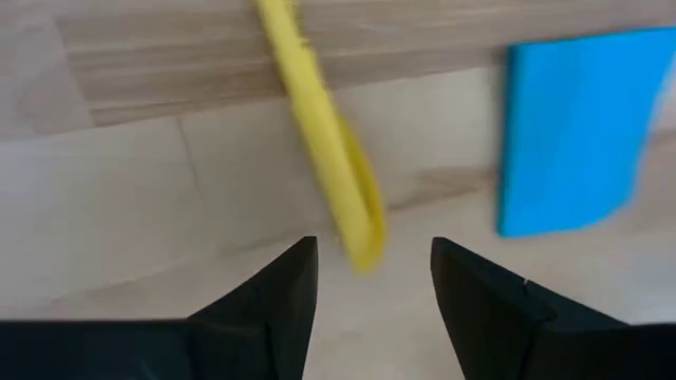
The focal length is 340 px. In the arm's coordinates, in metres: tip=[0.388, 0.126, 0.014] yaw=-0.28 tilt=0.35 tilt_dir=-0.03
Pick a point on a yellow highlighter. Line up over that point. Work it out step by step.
Yellow highlighter: pixel (336, 154)
Where the gripper would land: (364, 241)
Offset right in the picture ≈ -0.009 m
Offset up in the picture ≈ 0.030 m
Picture right, in the arm's axes = (cos(yaw), sin(yaw)) = (cos(-0.28), sin(-0.28)) = (0.961, -0.276)
Picture up, in the arm's axes = (-sin(yaw), cos(yaw)) = (0.276, 0.961)
Move = offset right × picture right + offset up × picture up = -0.009 × (0.961, -0.276) + 0.030 × (0.276, 0.961) = (0.000, 0.031) m
Goal = tip + move = (0.388, 0.126) + (0.000, 0.031) = (0.388, 0.157) m
Distance to move = √(0.000² + 0.031²) = 0.031 m
Lined up already (within 0.02 m)? 0.031 ≥ 0.02, so no
